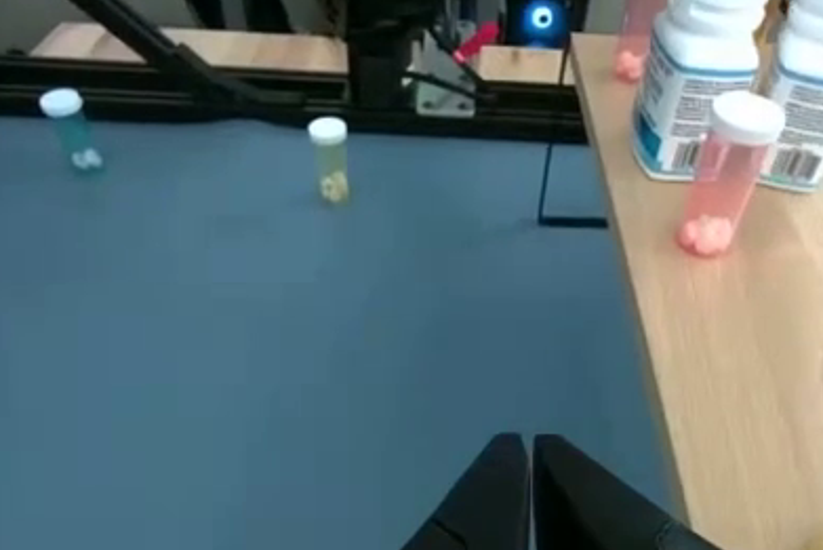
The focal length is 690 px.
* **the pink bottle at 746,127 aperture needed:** 22 millimeters.
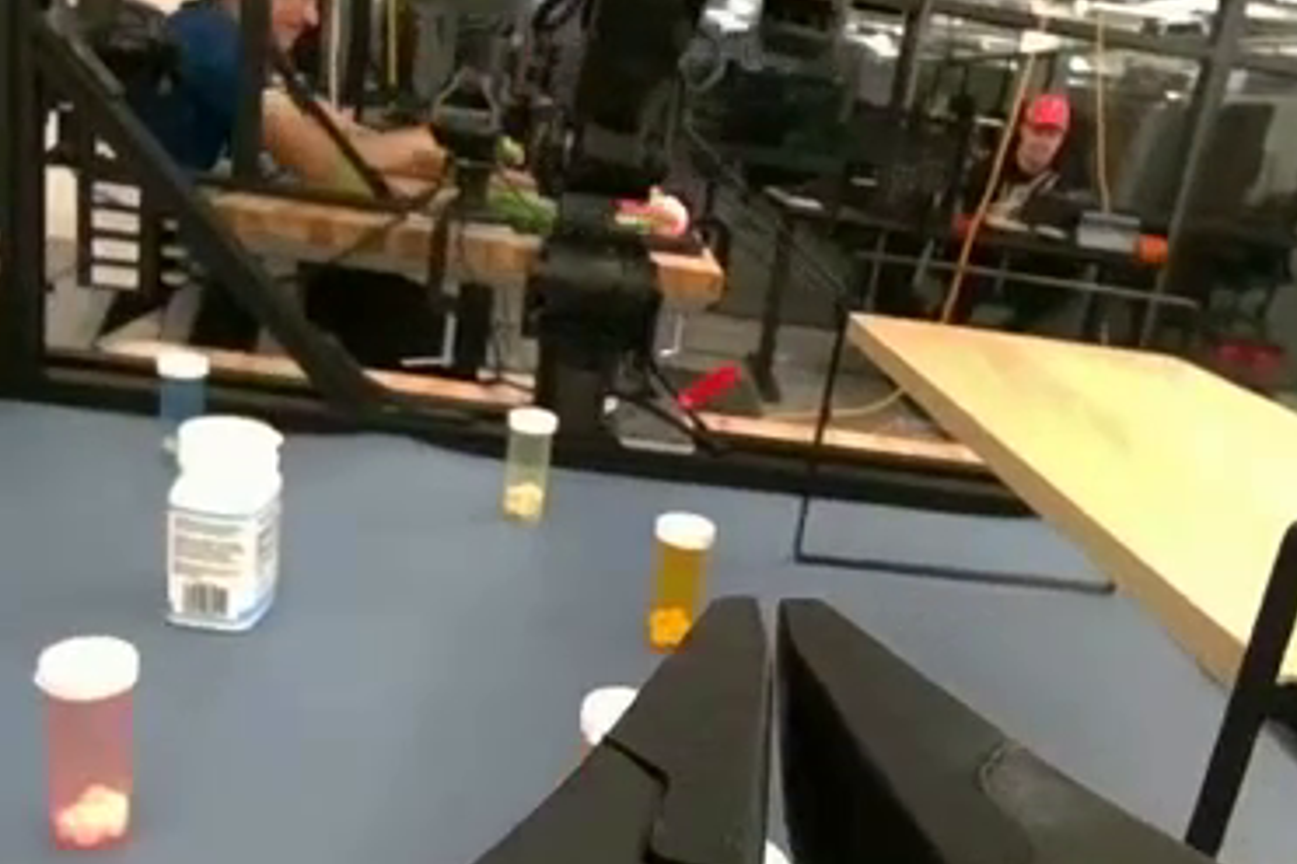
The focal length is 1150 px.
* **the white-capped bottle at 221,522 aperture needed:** 43 millimeters.
